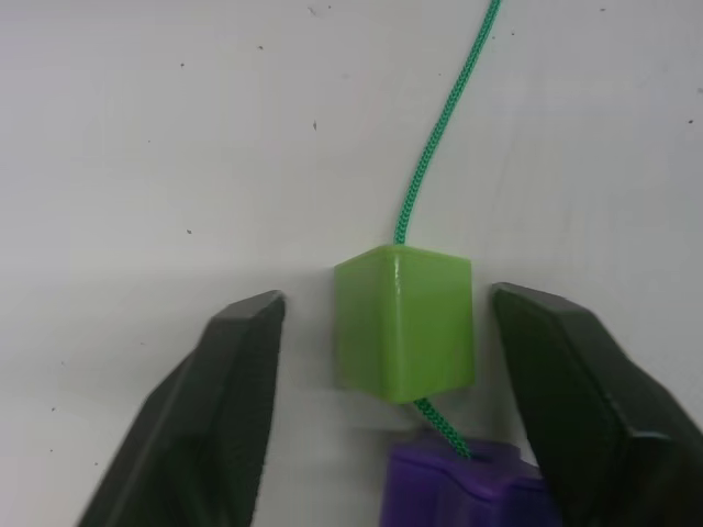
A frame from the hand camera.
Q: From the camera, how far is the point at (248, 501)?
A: 2.7 inches.
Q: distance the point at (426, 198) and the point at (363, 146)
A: 0.8 inches.
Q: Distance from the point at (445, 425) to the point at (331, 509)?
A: 1.3 inches.
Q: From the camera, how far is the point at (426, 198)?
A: 4.2 inches.
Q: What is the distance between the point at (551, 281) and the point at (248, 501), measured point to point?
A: 3.2 inches.
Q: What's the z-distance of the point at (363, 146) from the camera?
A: 4.2 inches.
